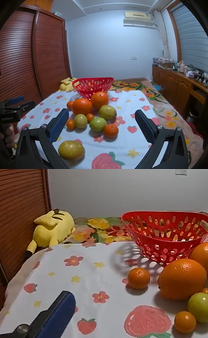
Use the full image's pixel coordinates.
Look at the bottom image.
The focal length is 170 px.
Okay, how far behind the spot at pixel (176, 297) does the small mandarin located at (138, 278) sit?
=> Approx. 5.4 cm.
how far is the red perforated plastic basket located at (167, 232) from the small mandarin located at (138, 278) in real life
=> Approx. 26.1 cm.
So how far away from us is the red perforated plastic basket located at (167, 232) in this picture?
=> Approx. 51.4 cm.
